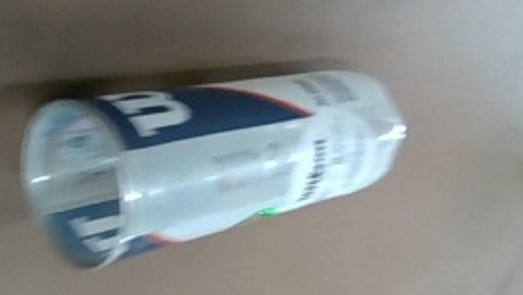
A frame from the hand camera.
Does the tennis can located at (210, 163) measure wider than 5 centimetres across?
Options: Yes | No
Yes
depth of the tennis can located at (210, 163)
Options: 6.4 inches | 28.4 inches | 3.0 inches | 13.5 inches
13.5 inches
